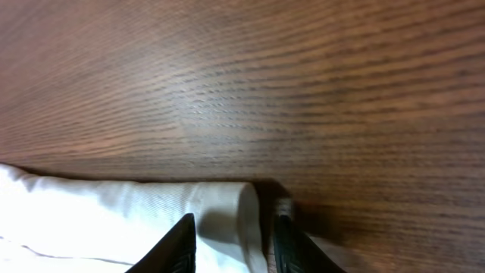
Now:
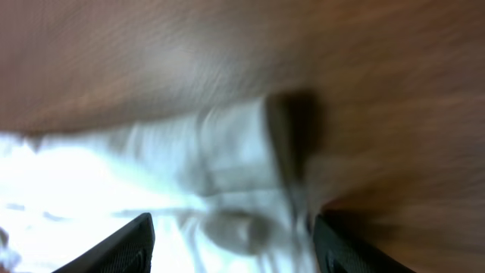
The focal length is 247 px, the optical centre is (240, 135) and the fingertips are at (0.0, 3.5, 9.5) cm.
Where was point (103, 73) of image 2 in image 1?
[103, 129]
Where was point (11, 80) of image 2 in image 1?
[16, 117]
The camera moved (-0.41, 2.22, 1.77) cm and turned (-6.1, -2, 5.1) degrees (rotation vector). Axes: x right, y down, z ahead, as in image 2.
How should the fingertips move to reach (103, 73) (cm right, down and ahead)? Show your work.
In image 1: (103, 129)
Lens distortion: small
Without the rotation = (103, 129) rotated by (6.1, 2, -5.1) degrees = (112, 115)
Disparity in y = 115 - 73 = 42 px
Pixels from centre = 115 - 135 = -20 px
Depth = (focal length * move down - pixels from centre * move ahead) / disparity = (247 * 2.22 - (-20) * 1.77) / 42 = (548.34 - (-35.4)) / 42 = 583.74 / 42 = 13.9 cm
Right of the camera = (x - centre x) * depth / focal length = (103 - 240) * 13.9 / 247 = -7.7 cm
Down from the camera = (y - centre y) * depth / focal length = (73 - 135) * 13.9 / 247 = -3.5 cm
Offset = (right, down, depth) - fingertips = (-7.7, -3.5, 13.9) - (0.0, 3.5, 9.5) = (-7.7, -7.0, 4.4) cm
Would the fingertips close on that exact spot? no
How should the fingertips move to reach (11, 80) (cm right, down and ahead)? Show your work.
In image 1: (16, 117)
Lens distortion: small
Without the rotation = (16, 117) rotated by (6.1, 2, -5.1) degrees = (27, 111)
Disparity in y = 111 - 80 = 31 px
Pixels from centre = 111 - 135 = -24 px
Depth = (focal length * move down - pixels from centre * move ahead) / disparity = (247 * 2.22 - (-24) * 1.77) / 31 = (548.34 - (-42.48)) / 31 = 590.82 / 31 = 19.1 cm
Right of the camera ≈ -17.9 cm
Down from the camera ≈ -4.3 cm
Offset = (right, down, depth) - fingertips = (-17.9, -4.3, 19.1) - (0.0, 3.5, 9.5) = (-17.9, -7.8, 9.6) cm
Would the fingertips close on that exact spot? no
